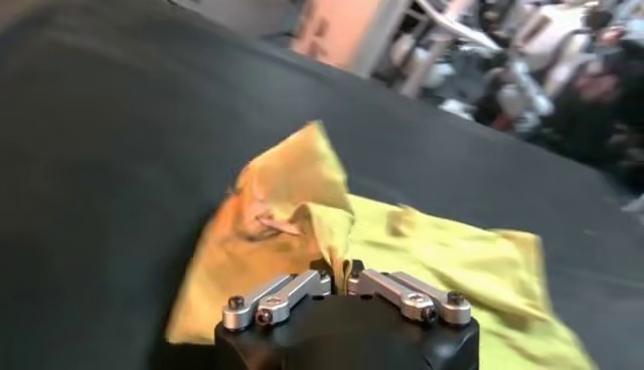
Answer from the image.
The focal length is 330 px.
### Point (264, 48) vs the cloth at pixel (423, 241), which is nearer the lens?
Out of point (264, 48) and the cloth at pixel (423, 241), closest to the camera is the cloth at pixel (423, 241).

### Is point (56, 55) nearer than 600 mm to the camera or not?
Yep

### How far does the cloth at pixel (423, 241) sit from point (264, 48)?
In the real scene, point (264, 48) and the cloth at pixel (423, 241) are separated by 398 mm, point to point.

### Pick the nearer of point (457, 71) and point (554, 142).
Checking point (457, 71) against point (554, 142), the one with less depth is point (554, 142).

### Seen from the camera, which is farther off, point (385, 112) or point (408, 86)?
Measured from the camera, the farther of point (385, 112) and point (408, 86) is point (408, 86).

